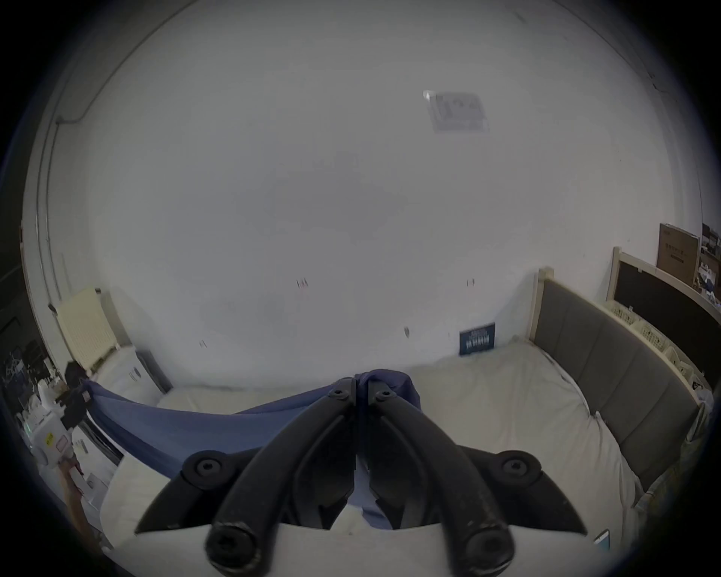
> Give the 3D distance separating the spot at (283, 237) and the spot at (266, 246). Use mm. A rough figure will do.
74 mm
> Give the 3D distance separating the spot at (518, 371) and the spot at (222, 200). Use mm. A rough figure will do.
1271 mm
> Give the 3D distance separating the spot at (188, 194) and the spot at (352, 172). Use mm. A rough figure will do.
663 mm
